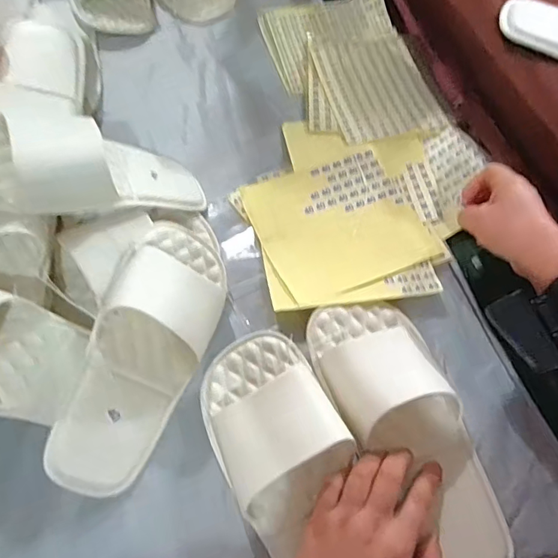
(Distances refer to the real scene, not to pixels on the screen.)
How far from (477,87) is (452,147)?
0.228 ft

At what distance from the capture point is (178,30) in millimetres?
656

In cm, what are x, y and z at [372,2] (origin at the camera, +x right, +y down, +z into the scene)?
(13.4, -39.1, 68.6)

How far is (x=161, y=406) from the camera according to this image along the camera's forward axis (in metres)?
0.408

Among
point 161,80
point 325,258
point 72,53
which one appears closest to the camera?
point 325,258

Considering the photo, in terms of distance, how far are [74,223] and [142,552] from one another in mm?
314

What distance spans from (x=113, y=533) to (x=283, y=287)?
9.95 inches

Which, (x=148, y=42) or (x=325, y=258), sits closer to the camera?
(x=325, y=258)

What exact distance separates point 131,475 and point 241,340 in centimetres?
14.0

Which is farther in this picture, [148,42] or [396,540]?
[148,42]

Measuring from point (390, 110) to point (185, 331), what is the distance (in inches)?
15.29

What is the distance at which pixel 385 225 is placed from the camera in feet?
1.679

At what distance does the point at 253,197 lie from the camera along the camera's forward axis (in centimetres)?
51.7

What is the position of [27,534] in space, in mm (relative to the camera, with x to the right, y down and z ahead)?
(-197, 201, 373)

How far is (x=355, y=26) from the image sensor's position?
0.667m

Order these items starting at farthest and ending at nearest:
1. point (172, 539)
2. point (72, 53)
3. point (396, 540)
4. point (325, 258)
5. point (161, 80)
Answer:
point (161, 80) > point (72, 53) > point (325, 258) > point (172, 539) > point (396, 540)

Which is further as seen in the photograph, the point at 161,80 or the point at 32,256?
the point at 161,80

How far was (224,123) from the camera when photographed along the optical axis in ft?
1.938

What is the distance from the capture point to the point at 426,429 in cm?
40.2

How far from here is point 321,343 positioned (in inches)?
17.07

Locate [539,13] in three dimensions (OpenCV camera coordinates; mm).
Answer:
(283, -287, 516)

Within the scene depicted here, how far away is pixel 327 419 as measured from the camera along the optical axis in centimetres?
36.8

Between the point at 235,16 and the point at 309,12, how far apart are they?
4.03 inches
